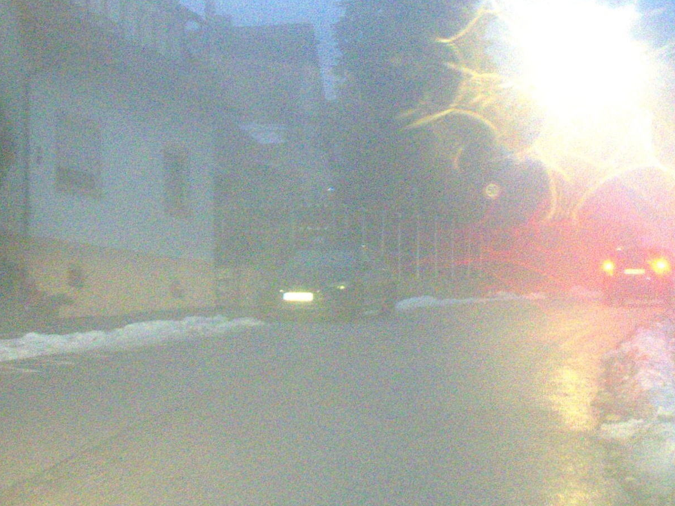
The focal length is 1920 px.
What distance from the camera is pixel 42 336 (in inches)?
982

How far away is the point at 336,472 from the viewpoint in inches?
487

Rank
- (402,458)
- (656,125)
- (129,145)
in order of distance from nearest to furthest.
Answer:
(402,458) < (656,125) < (129,145)

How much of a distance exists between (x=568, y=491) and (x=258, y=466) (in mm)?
2115

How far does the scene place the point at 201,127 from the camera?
39.6 meters

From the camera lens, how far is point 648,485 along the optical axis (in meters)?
11.6

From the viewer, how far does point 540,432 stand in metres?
14.8

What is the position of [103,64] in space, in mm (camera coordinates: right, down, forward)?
(-4227, -3380, 34625)

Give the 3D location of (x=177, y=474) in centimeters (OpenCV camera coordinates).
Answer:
(-101, 139, 1210)

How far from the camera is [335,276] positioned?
34992 mm

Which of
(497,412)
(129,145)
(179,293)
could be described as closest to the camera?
(497,412)

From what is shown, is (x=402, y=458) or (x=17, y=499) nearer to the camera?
(x=17, y=499)

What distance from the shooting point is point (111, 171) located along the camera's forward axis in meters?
34.8

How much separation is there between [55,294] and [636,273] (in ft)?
64.2

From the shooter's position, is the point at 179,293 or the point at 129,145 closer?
the point at 129,145

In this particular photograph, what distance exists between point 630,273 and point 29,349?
25.6m

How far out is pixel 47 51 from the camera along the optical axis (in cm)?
3215

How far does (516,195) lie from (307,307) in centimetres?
2912

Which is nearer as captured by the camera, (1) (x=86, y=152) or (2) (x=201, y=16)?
(1) (x=86, y=152)

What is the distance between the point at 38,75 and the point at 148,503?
21840 mm

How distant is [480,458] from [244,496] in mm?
2507

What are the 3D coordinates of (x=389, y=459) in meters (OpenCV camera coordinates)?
(0.35, 1.38, 12.88)

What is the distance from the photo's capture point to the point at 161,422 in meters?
15.5
